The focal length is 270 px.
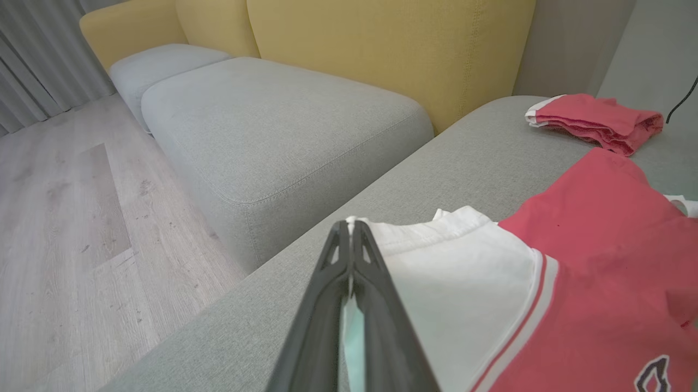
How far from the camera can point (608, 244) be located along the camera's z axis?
226 mm

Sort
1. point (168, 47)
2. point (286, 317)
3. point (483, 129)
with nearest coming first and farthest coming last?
point (286, 317) < point (483, 129) < point (168, 47)

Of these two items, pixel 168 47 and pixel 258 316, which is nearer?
pixel 258 316

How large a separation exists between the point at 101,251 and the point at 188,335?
0.937 metres

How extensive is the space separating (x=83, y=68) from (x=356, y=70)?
2.924m

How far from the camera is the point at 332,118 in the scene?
603 millimetres

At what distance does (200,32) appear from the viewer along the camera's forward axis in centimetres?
170.0

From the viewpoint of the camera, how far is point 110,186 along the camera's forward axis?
1212 millimetres

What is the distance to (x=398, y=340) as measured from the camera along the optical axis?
0.059 metres

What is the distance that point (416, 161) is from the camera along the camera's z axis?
1.472ft

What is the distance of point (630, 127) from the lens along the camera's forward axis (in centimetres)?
35.7

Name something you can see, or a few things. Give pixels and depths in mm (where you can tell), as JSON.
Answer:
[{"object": "white cloth", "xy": [457, 273]}, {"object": "wood floor", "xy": [66, 217], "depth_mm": 1079}]

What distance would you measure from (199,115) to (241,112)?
0.471 feet

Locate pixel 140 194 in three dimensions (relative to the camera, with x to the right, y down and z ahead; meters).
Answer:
(-0.903, -0.055, 1.132)

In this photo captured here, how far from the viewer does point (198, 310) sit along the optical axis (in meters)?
0.687

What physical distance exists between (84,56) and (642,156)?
141.66 inches

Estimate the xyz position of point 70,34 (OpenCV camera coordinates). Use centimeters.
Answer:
(-239.6, -149.0, 211.7)

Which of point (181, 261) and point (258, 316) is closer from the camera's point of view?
point (258, 316)
